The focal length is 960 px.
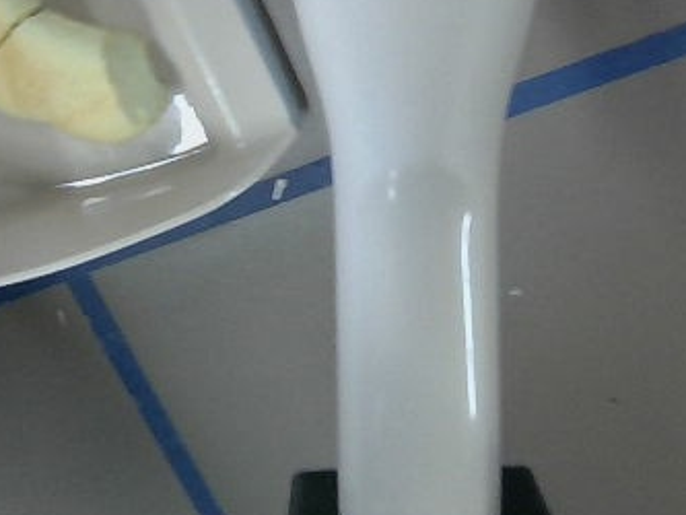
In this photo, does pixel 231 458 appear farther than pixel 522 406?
Yes

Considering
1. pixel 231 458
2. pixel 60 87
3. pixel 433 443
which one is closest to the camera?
pixel 433 443

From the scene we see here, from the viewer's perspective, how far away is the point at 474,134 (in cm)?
12.9

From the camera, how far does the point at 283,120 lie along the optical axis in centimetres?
30.5

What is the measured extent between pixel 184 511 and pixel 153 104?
17.2 cm

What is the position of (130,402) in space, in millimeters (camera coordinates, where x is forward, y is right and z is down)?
(365, -80, 54)

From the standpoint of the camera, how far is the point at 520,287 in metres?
0.326

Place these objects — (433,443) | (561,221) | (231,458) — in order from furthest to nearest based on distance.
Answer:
(231,458)
(561,221)
(433,443)

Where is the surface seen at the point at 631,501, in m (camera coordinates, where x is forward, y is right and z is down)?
(0.363, 0.107, 0.090)

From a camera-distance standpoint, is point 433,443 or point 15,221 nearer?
point 433,443

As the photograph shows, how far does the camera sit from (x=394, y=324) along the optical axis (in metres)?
0.131

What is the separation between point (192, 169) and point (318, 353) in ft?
0.271

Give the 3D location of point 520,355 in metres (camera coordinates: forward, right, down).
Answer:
(0.338, 0.062, 0.034)

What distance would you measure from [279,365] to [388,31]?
9.42 inches

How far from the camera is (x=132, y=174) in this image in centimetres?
31.5

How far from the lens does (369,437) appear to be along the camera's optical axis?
0.134 metres

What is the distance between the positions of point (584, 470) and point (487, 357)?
24.3 centimetres

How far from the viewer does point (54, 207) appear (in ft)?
1.059

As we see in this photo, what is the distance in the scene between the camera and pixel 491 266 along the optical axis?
13.5 centimetres

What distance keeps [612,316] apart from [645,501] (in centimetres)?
8.1

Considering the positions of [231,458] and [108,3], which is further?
[231,458]

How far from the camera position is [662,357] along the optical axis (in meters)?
0.333

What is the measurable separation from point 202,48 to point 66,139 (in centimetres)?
5.7
